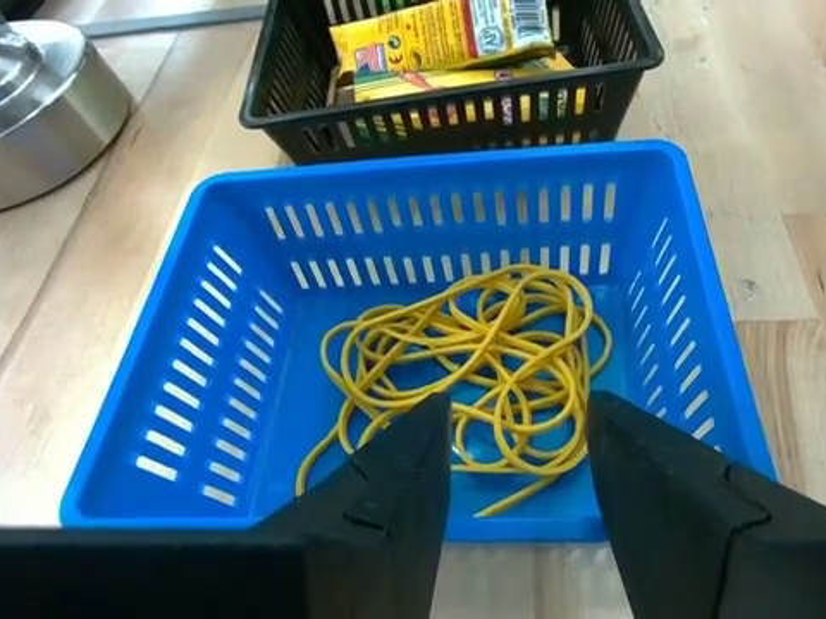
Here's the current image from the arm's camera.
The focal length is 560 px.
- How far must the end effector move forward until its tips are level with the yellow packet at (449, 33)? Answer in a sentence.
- For the fingertips to be even with the yellow packet at (449, 33), the arm must advance 15.9 cm.
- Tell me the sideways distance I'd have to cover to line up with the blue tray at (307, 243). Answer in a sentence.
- The lateral shift required before the jaws line up with the blue tray at (307, 243) is 6.8 cm to the left.
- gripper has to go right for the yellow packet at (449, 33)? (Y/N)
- N
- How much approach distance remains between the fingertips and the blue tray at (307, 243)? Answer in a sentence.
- The remaining forward travel before the fingers are even with the blue tray at (307, 243) is 9.6 cm.
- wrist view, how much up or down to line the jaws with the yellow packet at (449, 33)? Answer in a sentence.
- For the arm to point straight at the yellow packet at (449, 33), its up/down shift in the gripper's own frame is 8.7 cm up.
